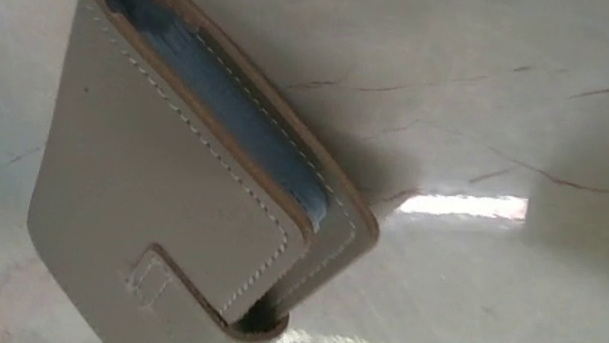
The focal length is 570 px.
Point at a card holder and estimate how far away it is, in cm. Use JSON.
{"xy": [192, 209], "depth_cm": 11.7}
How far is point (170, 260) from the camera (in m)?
0.130
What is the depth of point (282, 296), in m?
0.128
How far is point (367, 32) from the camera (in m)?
0.101
